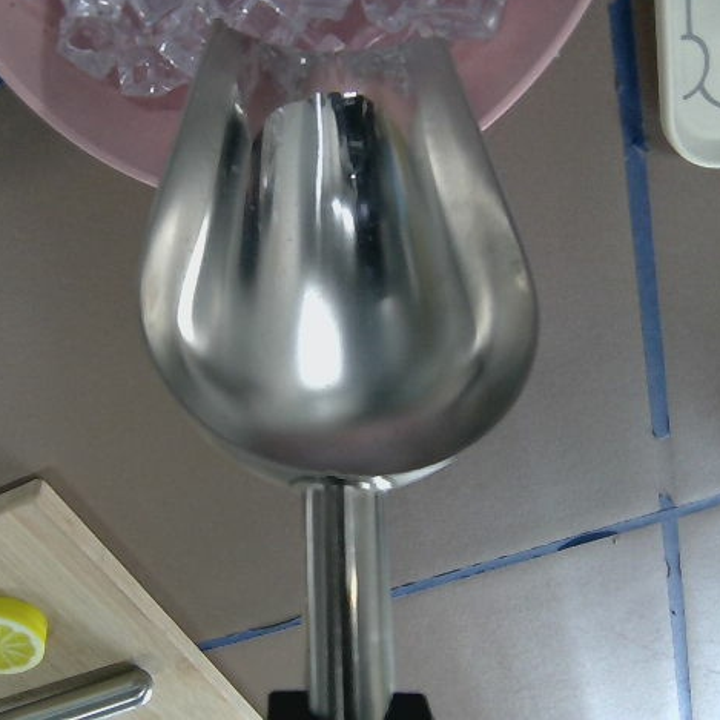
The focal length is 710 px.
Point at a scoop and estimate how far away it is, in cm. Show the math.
Location: (341, 317)
Opposite edges: (191, 413), (531, 287)
Apparent span = sqrt((531 - 191)^2 + (413 - 287)^2) = 363 px
Actual span: about 7.1 cm
Distance = focal length * actual span / apparent span = 710 * 7.1 / 363 = 13.9 cm
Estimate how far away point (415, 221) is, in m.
0.132
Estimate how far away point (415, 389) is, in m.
0.129
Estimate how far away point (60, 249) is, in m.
0.343
